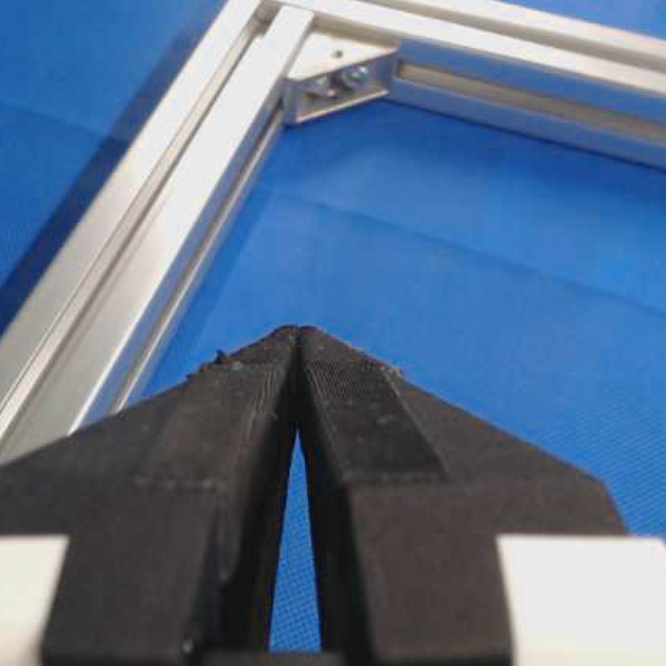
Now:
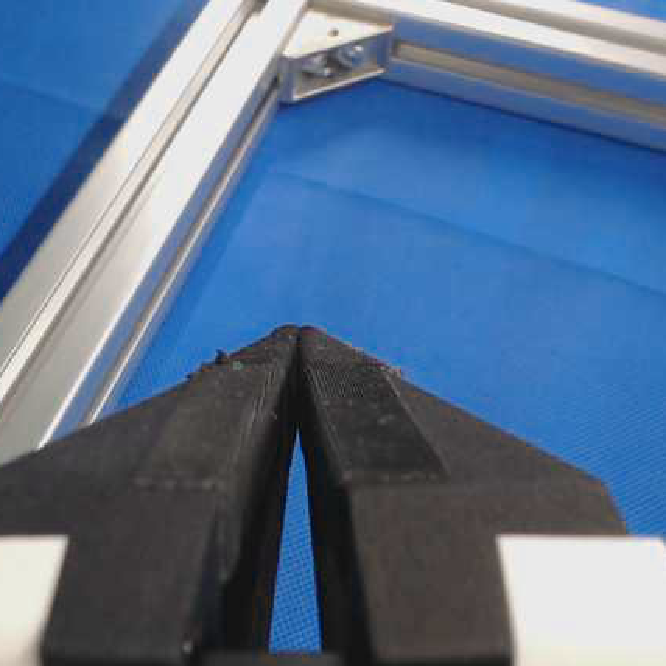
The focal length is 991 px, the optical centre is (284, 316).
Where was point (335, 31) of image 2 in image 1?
[339, 53]
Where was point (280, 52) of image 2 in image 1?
[284, 74]
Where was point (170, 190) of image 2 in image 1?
[175, 214]
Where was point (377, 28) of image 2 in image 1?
[381, 50]
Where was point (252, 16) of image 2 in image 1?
[256, 38]
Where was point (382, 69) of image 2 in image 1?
[386, 90]
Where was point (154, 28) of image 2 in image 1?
[159, 51]
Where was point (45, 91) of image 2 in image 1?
[50, 114]
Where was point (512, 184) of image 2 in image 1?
[518, 205]
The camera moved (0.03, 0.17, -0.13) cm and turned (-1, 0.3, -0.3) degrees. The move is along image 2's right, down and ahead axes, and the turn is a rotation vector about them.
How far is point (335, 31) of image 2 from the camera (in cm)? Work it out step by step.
In image 1: (339, 53)
Lens distortion: small
Without the rotation = (339, 53) rotated by (1, -0.3, 0.3) degrees = (335, 35)
Parallax in y = 35 - 31 = 4 px, too small to triangulate
Depth ≈ 32.5 cm
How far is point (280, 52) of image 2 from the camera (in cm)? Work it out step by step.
In image 1: (284, 74)
Lens distortion: small
Without the rotation = (284, 74) rotated by (1, -0.3, 0.3) degrees = (280, 56)
Parallax in y = 56 - 52 = 4 px, too small to triangulate
Depth ≈ 31.6 cm
